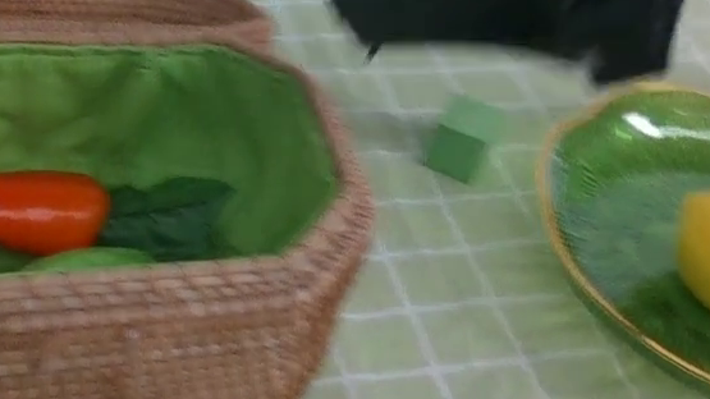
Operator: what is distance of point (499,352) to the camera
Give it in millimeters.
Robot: Approximately 593 millimeters.
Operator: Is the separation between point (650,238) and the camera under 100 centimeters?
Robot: yes
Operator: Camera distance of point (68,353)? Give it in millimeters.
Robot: The camera is 411 millimeters from point (68,353).
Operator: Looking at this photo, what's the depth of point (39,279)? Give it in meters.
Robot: Maybe 0.403 meters.
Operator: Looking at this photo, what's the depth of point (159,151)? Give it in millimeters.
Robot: Point (159,151) sits about 557 millimeters away.
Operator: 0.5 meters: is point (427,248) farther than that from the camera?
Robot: yes
